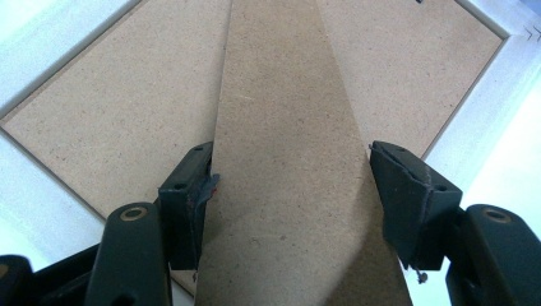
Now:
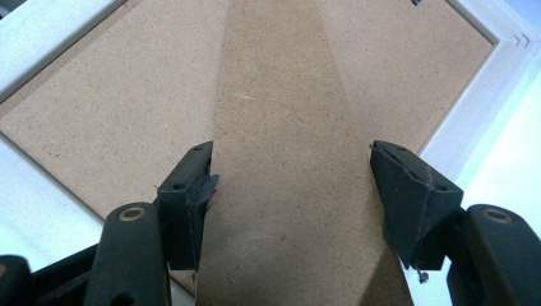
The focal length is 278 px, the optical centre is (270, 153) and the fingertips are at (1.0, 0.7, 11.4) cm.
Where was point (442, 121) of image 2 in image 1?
[451, 119]
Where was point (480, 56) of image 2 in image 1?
[489, 52]
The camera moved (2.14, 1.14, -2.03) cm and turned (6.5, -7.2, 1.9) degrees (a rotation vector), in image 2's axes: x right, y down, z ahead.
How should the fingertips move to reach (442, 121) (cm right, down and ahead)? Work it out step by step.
Same point in image 1: (451, 119)
Lens distortion: small
Without the rotation = (451, 119) rotated by (-6.5, 7.2, -1.9) degrees = (503, 142)
Parallax in x = 503 - 442 = 61 px
Pixels from centre = 503 - 270 = 233 px
Depth = (focal length * move right - pixels from centre * move ahead) / parallax = (278 * 2.14 - 233 * (-2.03)) / 61 = (594.92 - (-472.99)) / 61 = 1067.91 / 61 = 17.5 cm
Right of the camera = (x - centre x) * depth / focal length = (442 - 270) * 17.5 / 278 = 10.8 cm
Down from the camera = (y - centre y) * depth / focal length = (121 - 153) * 17.5 / 278 = -2.0 cm
Offset = (right, down, depth) - fingertips = (10.8, -2.0, 17.5) - (1.0, 0.7, 11.4) = (9.8, -2.7, 6.1) cm
Would closing now pinch that exact spot? no
